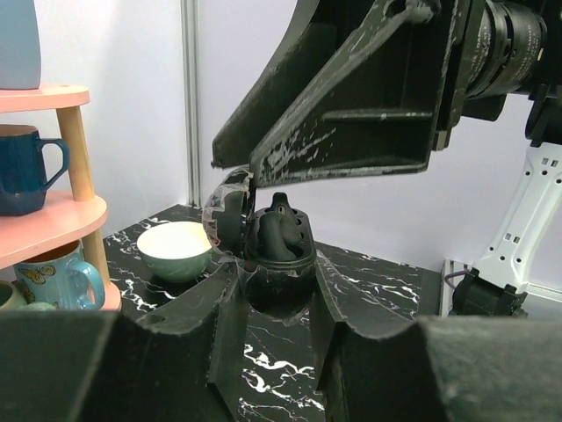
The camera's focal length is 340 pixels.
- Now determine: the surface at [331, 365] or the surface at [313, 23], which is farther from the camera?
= surface at [313, 23]
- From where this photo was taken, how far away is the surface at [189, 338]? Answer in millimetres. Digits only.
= 44
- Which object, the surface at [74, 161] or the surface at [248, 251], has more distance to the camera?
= surface at [74, 161]
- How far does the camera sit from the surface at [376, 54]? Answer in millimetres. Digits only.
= 132
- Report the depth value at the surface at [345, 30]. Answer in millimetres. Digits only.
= 167
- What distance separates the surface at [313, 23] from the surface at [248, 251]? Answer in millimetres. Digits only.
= 114
